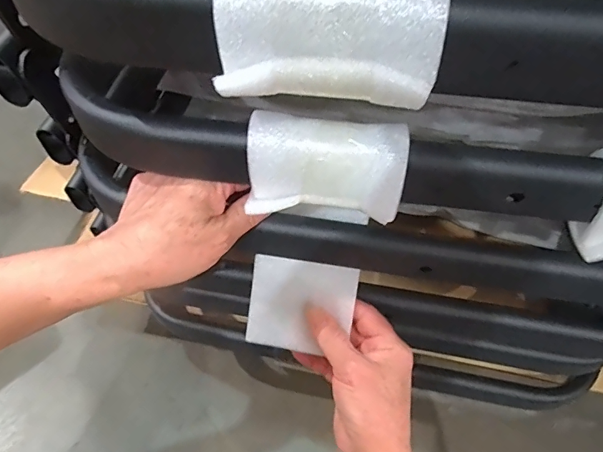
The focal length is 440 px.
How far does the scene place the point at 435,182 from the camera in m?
0.224

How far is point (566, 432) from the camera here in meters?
0.590

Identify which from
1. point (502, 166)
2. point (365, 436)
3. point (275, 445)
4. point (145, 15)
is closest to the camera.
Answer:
point (145, 15)

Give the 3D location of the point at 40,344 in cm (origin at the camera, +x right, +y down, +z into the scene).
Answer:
(-38.7, 17.6, 65.4)

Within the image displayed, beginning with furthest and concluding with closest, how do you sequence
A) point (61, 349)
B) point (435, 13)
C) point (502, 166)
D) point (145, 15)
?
point (61, 349), point (502, 166), point (145, 15), point (435, 13)

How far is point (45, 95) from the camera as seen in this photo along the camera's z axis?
1.012 ft

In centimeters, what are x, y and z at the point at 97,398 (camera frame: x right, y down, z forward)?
(-28.8, 24.3, 62.1)

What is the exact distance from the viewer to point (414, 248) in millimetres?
292

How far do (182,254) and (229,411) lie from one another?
17.13 inches

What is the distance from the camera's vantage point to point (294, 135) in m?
0.220

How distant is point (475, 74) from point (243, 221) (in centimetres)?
15.8

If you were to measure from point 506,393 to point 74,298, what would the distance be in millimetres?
443

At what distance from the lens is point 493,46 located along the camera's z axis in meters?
0.154

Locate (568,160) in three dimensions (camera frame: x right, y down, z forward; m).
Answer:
(0.134, -0.033, 0.221)

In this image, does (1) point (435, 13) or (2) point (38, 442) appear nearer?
(1) point (435, 13)

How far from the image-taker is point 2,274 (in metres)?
0.229

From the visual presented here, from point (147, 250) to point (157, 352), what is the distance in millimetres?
469

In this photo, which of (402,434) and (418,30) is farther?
(402,434)

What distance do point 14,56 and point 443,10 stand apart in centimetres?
26.5

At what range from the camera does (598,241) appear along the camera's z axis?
23.2 cm

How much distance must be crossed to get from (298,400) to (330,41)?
54.5 cm

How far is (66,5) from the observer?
178mm

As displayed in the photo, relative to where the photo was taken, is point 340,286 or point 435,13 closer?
point 435,13
